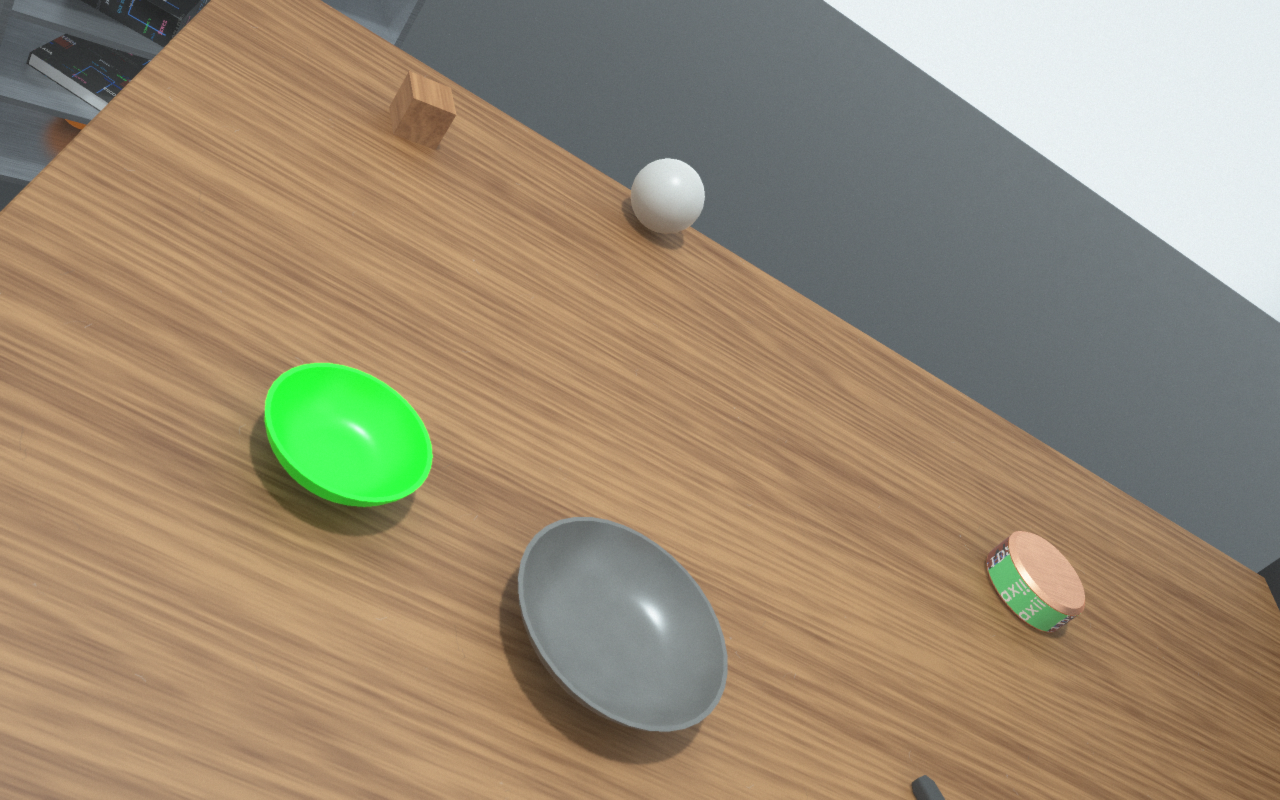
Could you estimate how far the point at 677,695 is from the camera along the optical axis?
700mm

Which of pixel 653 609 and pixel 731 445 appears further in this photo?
pixel 731 445

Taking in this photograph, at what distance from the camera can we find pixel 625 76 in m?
3.369

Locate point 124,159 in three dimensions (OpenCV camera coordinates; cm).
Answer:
(-32.6, -15.2, 75.4)

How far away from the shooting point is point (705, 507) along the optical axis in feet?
2.810

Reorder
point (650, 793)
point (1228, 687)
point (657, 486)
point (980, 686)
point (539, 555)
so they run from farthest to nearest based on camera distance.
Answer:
1. point (1228, 687)
2. point (980, 686)
3. point (657, 486)
4. point (539, 555)
5. point (650, 793)

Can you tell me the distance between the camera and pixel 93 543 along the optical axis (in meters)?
0.566

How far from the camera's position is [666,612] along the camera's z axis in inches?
29.20

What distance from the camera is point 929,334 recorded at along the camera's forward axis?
337.5 cm

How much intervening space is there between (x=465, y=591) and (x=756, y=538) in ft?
0.867

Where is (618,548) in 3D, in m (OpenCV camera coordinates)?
(-0.013, 0.093, 0.743)

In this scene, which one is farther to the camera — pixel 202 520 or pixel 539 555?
pixel 539 555

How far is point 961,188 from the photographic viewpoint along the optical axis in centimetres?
443.7

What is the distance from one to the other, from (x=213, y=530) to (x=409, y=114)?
0.442 meters

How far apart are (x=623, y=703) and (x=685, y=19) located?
11.758 feet

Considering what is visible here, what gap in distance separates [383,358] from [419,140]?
0.868 ft

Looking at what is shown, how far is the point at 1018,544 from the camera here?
1009 mm
